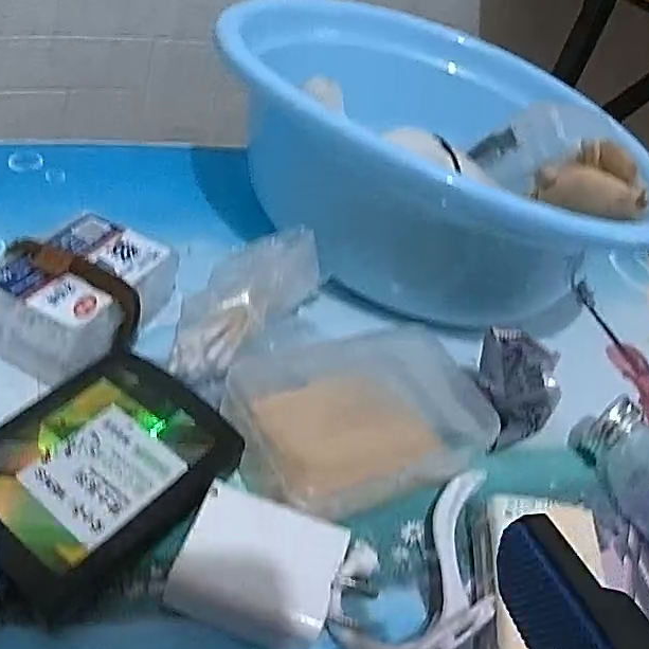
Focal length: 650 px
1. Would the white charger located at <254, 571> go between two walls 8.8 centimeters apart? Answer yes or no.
yes
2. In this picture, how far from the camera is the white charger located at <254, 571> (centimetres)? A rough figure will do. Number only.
17
